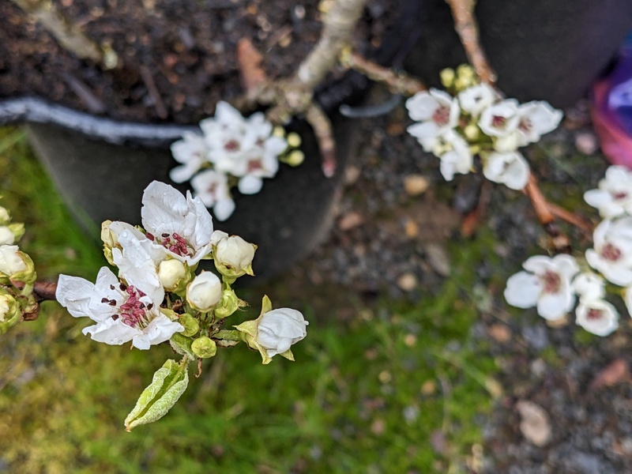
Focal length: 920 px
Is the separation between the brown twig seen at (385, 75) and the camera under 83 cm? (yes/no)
yes

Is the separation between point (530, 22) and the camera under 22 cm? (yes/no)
no

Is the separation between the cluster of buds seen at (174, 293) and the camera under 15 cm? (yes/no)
no

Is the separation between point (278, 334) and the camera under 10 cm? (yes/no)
no

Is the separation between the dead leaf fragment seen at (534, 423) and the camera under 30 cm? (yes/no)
no

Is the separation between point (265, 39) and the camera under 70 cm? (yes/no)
yes

